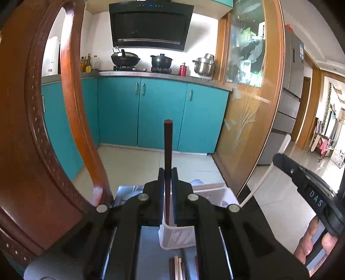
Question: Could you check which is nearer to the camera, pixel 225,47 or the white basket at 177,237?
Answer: the white basket at 177,237

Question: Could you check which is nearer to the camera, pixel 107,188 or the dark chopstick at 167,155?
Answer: the dark chopstick at 167,155

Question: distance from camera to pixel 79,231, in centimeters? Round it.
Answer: 5 centimeters

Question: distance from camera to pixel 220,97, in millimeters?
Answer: 1157 millimeters

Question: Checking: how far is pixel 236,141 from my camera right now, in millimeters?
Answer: 1021 millimeters

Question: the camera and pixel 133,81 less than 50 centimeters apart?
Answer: no

